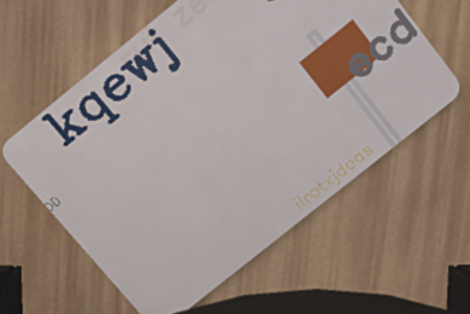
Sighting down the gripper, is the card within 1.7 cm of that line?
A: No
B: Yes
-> A: No
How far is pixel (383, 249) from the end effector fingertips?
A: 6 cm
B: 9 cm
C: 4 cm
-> C: 4 cm
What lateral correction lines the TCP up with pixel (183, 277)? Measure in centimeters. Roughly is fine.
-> left by 1 cm
